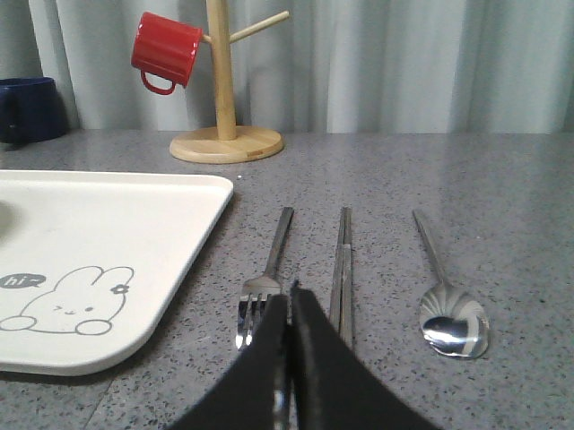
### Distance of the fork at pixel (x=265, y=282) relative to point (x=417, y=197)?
22 cm

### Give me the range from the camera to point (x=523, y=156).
54 cm

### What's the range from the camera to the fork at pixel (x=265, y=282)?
27 cm

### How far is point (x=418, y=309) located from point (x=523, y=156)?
36 cm

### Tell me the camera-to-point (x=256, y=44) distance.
62 cm

